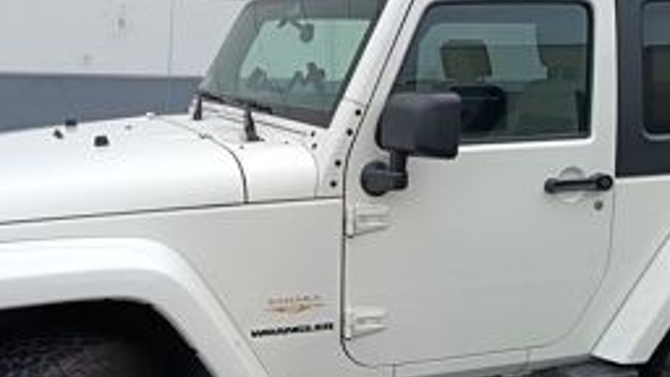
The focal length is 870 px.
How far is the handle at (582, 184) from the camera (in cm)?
275.2
